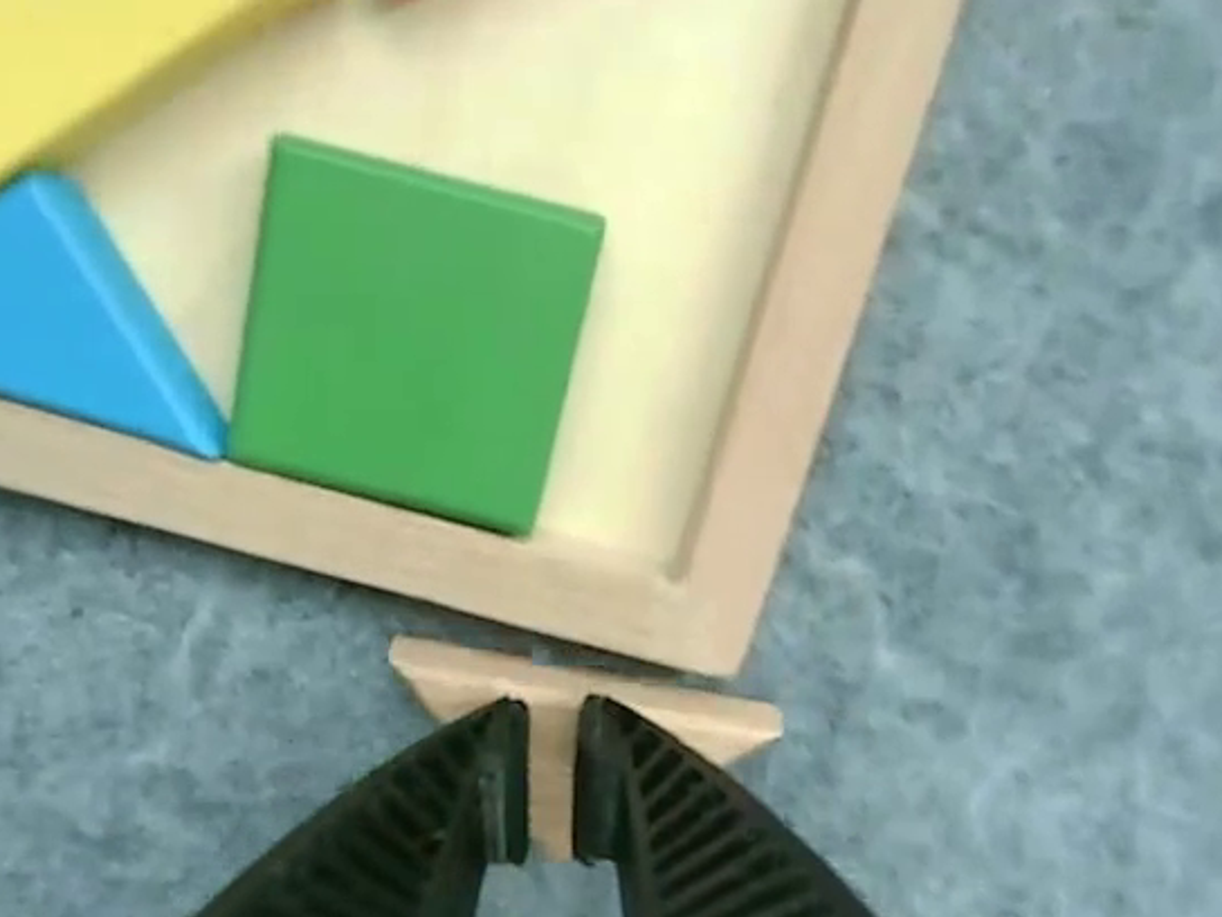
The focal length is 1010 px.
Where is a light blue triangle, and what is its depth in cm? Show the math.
Location: (37, 304)
Edge pixels: (27, 402), (86, 199)
Apparent size = sqrt((86 - 27)**2 + (402 - 199)**2) = 211 px
True size ~ 2.3 cm
Depth = focal length * true size / apparent size = 1010 * 2.3 / 211 = 11.0 cm
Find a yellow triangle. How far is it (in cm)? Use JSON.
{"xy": [7, 77], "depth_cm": 10.1}
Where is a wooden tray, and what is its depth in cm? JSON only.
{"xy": [821, 371], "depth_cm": 10.7}
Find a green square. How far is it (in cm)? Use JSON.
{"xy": [416, 336], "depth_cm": 10.7}
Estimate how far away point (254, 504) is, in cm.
11.3
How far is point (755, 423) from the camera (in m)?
0.110
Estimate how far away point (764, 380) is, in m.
0.109
